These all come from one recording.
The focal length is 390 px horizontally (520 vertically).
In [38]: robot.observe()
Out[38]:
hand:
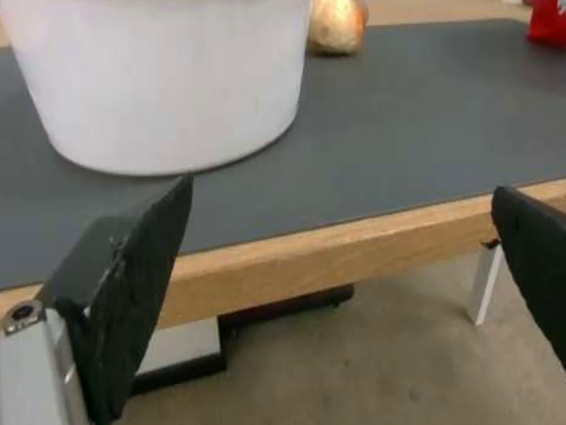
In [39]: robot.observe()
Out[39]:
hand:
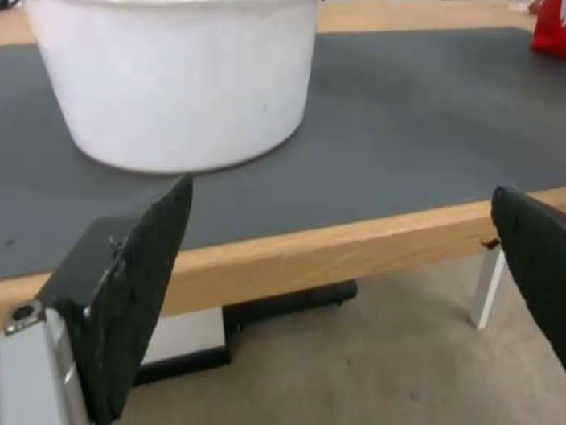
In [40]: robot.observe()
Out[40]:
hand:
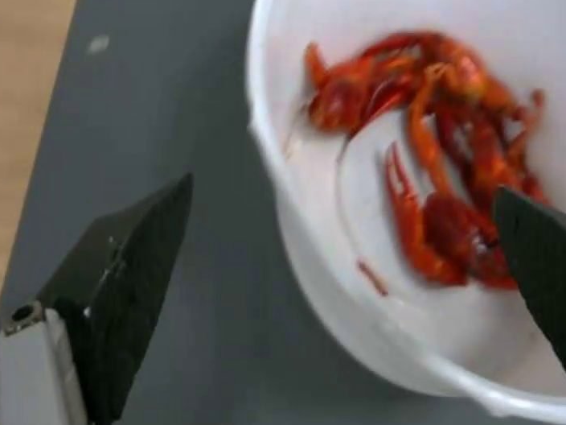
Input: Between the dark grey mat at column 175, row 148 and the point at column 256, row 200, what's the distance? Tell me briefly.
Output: 6.4 centimetres
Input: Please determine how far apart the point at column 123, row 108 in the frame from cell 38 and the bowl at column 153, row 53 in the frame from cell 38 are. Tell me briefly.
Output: Approximately 3.5 centimetres.
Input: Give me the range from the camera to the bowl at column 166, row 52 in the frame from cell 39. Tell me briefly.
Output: Its depth is about 23.3 centimetres.
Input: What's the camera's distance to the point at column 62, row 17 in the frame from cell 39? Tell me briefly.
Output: 23.1 centimetres, roughly.
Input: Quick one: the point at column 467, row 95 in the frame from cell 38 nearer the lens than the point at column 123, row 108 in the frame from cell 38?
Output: No.
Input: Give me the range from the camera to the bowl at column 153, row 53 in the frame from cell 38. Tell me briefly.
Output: Approximately 21.9 centimetres.
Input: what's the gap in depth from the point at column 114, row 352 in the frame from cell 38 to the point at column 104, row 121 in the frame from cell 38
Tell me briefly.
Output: 15.0 centimetres.
